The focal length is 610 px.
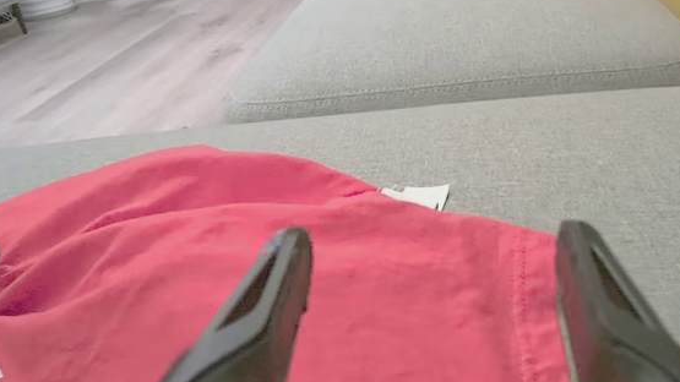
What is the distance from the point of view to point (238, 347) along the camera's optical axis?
0.280 feet

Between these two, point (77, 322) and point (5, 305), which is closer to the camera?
point (77, 322)

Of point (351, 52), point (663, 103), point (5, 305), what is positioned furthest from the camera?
point (351, 52)

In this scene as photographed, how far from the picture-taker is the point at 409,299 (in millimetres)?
226

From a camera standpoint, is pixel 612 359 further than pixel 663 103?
No

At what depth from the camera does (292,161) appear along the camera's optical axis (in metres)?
0.295

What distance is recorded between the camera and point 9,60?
264.8 cm

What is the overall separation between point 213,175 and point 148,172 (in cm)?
3.4

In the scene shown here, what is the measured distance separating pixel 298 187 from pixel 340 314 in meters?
0.082

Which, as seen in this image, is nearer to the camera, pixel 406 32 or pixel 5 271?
pixel 5 271

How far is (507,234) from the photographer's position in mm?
254

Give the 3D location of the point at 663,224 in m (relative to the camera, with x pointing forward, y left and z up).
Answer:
(0.266, -0.151, -0.016)

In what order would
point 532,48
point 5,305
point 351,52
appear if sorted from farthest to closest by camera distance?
point 351,52 → point 532,48 → point 5,305

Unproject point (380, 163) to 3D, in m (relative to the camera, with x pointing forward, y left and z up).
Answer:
(0.370, -0.025, 0.017)

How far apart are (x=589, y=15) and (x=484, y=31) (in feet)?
0.413

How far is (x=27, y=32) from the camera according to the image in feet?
10.233

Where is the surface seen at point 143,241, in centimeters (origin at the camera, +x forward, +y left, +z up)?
(25.5, 7.8, -2.0)

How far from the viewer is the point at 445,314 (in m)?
0.222

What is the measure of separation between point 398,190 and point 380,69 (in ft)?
1.135

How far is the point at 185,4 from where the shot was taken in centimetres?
317.5

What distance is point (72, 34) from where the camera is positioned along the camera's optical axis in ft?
9.554

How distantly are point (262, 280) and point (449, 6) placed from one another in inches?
27.96

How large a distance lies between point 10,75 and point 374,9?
206.3 cm
